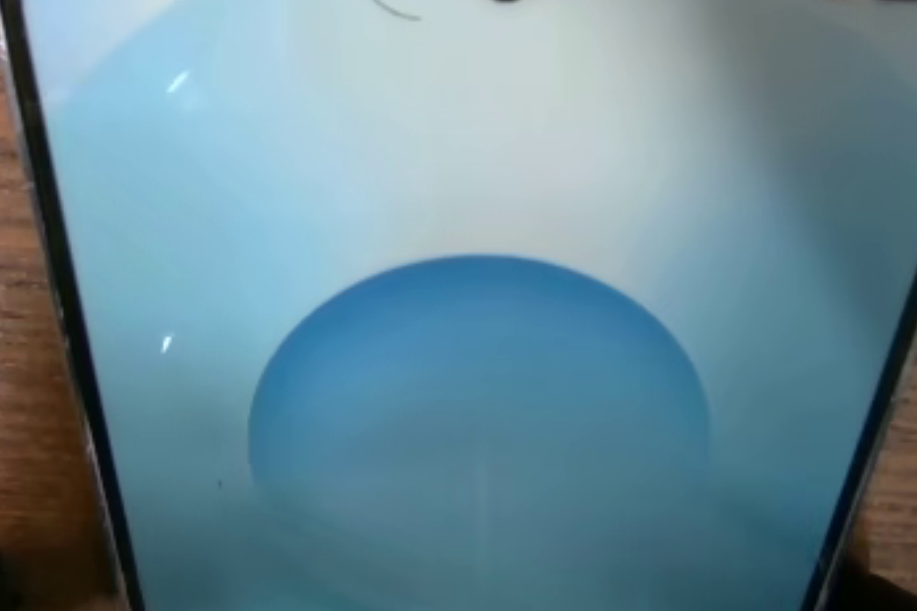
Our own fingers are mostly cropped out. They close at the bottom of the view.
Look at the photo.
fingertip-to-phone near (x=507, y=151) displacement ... 0.007 metres to the right / 0.055 metres up / 0.009 metres back
